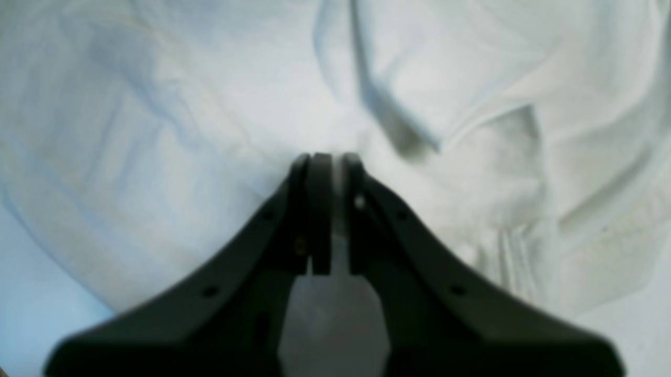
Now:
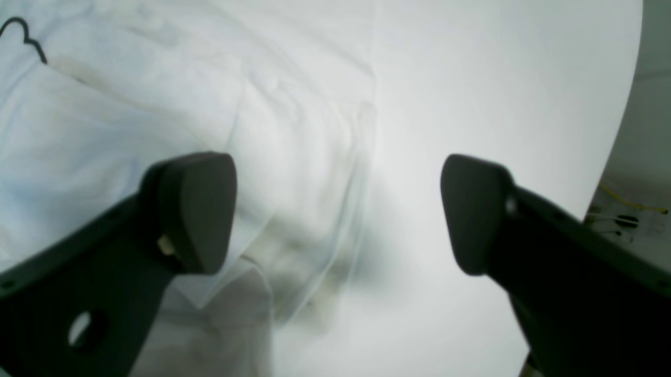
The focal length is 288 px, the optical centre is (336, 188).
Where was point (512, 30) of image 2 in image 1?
out of view
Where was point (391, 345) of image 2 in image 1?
out of view
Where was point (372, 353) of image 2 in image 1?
out of view
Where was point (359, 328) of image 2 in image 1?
out of view
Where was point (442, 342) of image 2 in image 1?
out of view
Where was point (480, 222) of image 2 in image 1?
on the gripper
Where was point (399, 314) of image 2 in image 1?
out of view
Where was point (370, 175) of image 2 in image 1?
out of view
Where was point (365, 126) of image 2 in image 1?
out of view
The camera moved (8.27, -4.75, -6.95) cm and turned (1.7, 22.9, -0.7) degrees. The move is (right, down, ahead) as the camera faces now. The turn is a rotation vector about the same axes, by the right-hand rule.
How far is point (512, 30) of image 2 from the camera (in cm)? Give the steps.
In image 1: out of view, so can't triangulate
Estimated depth: about 23.7 cm
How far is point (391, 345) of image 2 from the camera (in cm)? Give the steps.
In image 1: out of view, so can't triangulate
Estimated depth: about 23.1 cm
